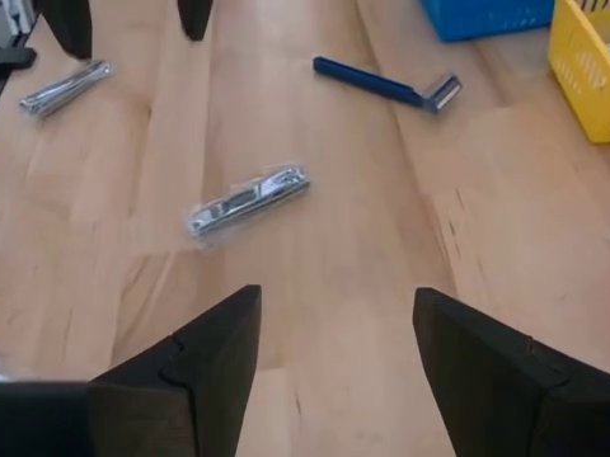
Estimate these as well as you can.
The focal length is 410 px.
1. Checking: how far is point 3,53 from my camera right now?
15.6 inches
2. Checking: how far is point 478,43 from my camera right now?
12.8 inches
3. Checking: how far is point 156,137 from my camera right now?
12.2 inches
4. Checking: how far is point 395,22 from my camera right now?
14.0 inches
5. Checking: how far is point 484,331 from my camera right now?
3.0 inches
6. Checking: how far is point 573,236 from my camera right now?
8.8 inches
